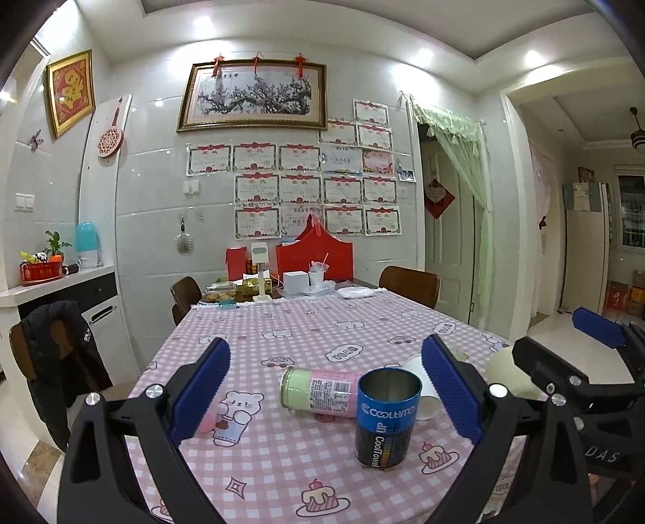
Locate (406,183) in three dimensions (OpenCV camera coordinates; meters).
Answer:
(0.588, -0.607, 1.632)

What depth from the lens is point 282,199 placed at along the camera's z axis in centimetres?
142.0

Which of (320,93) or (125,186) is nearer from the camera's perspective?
(125,186)

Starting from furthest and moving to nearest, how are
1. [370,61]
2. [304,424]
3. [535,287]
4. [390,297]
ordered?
[535,287]
[370,61]
[390,297]
[304,424]

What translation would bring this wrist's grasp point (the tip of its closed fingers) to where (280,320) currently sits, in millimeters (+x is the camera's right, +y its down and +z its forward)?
(-133, 124, 616)

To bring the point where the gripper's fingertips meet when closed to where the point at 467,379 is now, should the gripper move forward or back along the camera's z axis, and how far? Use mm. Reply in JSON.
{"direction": "back", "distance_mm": 57}

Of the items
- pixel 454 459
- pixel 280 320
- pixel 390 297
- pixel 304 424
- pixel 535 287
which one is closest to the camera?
pixel 454 459

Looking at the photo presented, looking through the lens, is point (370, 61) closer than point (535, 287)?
Yes

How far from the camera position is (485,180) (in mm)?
1824

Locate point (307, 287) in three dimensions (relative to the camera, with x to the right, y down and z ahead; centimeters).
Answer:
(-7.2, 8.2, 108.9)

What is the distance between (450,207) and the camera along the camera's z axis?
219.5cm

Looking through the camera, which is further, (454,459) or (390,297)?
(390,297)

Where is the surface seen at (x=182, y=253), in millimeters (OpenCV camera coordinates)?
(-828, -89, 1292)

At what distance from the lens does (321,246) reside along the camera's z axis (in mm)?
1307

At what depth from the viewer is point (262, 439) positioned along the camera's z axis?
0.871 ft

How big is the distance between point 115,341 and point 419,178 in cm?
231.5

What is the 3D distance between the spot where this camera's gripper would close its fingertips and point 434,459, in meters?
0.25

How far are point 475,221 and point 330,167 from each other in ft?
4.96

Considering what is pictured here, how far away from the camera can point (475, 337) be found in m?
0.53

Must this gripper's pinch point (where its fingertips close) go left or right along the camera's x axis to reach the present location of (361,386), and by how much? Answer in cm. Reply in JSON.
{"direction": "right", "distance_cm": 3.8}

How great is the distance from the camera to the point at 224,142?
1.27 meters

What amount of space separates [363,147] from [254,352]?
146.8 cm

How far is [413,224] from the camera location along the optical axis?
1.69 m

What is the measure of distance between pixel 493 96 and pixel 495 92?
0.187ft

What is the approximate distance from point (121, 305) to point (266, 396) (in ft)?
4.71

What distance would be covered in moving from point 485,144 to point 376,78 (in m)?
1.21

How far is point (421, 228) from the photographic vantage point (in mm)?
1712
